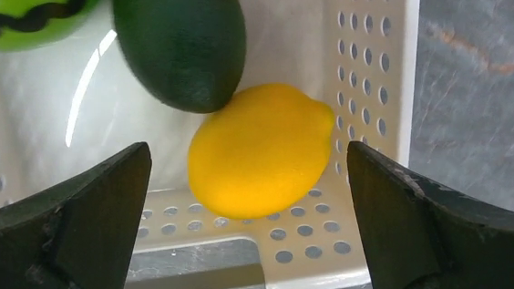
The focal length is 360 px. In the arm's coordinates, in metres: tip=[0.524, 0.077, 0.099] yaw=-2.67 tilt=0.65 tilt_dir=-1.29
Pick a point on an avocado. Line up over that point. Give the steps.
Avocado: pixel (174, 29)
Where the gripper would land: (243, 137)
Offset right in the picture ≈ -0.028 m
Offset up in the picture ≈ 0.048 m
Picture right, in the arm's axes = (cos(yaw), sin(yaw)) = (cos(-2.67), sin(-2.67)) = (-0.891, -0.454)
Picture up, in the arm's axes = (-sin(yaw), cos(yaw)) = (0.454, -0.891)
Move = offset right × picture right + offset up × picture up = -0.028 × (-0.891, -0.454) + 0.048 × (0.454, -0.891) = (0.047, -0.030) m
Target = tip + move = (0.524, 0.077) + (0.047, -0.030) = (0.571, 0.047) m
Distance to move = √(0.047² + (-0.030)²) = 0.056 m
Lined up before the move (within 0.02 m)? 0.056 ≥ 0.02, so no
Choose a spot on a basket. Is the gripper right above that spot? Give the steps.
Basket: pixel (370, 20)
Where the gripper would land: (243, 137)
Offset right in the picture ≈ 0.059 m
Offset up in the picture ≈ 0.051 m
Picture right, in the arm's axes = (cos(yaw), sin(yaw)) = (cos(-2.67), sin(-2.67)) = (-0.891, -0.454)
Picture up, in the arm's axes = (-sin(yaw), cos(yaw)) = (0.454, -0.891)
Move = offset right × picture right + offset up × picture up = 0.059 × (-0.891, -0.454) + 0.051 × (0.454, -0.891) = (-0.029, -0.072) m
Target = tip + move = (0.524, 0.077) + (-0.029, -0.072) = (0.495, 0.005) m
Distance to move = √((-0.029)² + (-0.072)²) = 0.078 m
Lined up (within 0.02 m)? 0.078 ≥ 0.02, so no
